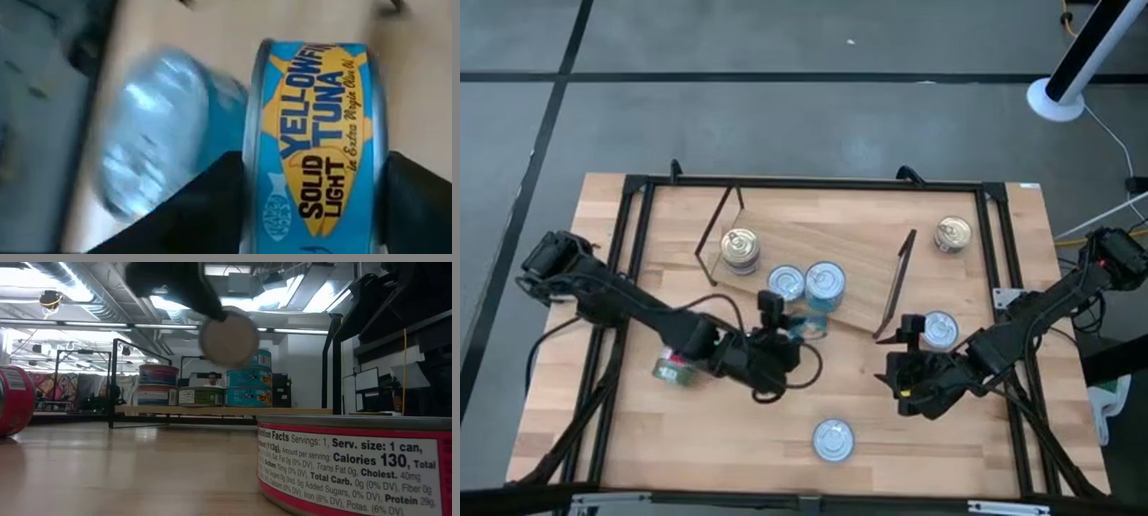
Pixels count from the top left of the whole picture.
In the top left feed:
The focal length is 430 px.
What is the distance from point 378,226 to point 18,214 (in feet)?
8.936

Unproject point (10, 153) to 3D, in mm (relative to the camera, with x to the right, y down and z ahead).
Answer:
(-1329, 157, 2856)

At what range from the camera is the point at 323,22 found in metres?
0.280

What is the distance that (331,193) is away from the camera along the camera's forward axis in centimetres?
9.1

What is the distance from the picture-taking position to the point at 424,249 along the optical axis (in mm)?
76

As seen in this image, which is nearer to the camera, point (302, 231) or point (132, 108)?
point (302, 231)

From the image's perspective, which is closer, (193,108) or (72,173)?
(193,108)

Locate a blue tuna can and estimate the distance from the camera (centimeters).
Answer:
(313, 185), 9.2 centimeters

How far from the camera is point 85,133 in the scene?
536 millimetres

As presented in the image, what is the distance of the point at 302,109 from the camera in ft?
0.311

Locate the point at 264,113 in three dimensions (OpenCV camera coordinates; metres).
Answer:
(0.009, -0.003, 0.096)

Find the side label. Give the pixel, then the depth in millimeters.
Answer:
(315, 137), 93 millimeters

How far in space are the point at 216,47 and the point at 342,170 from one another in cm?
27.5

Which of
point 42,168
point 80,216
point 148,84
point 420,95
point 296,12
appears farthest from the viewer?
point 42,168

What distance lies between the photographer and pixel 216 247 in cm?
6.3

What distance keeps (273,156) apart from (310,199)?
1.2cm

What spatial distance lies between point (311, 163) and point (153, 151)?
12.6 centimetres

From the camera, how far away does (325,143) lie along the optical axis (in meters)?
0.092

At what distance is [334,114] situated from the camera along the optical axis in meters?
0.093
